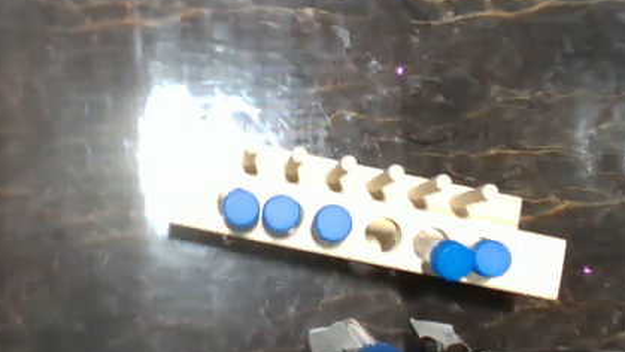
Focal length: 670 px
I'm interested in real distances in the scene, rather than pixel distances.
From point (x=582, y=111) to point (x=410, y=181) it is 139mm.
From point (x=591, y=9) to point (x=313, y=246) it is 288mm.
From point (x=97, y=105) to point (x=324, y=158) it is 160mm.
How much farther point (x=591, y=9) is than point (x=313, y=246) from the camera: 129mm.
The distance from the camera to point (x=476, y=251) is 367mm.
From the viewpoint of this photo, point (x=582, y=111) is 502mm away.
